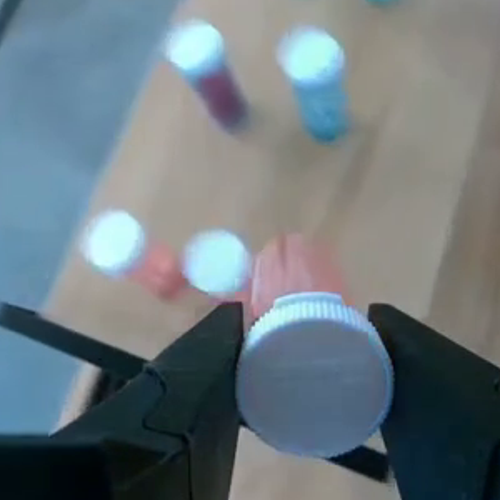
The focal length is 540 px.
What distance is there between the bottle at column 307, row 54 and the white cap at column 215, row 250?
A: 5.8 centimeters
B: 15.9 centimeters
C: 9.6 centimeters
C
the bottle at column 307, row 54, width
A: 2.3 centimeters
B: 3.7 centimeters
A
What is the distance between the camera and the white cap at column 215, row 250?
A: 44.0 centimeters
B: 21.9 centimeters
B
